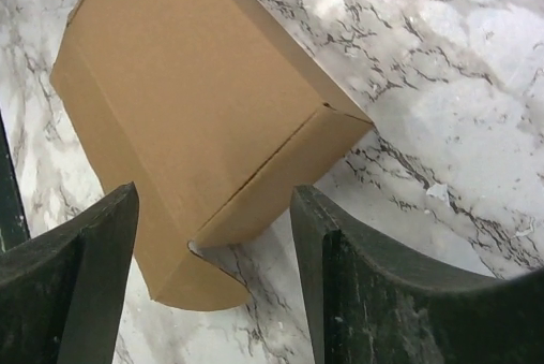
- How far does the paper box near [199, 128] sit to either side of the jaws?
- 0.8 cm left
- Along the approach axis only, how far from the fingertips to the paper box near [199, 128]?
- 5.1 cm
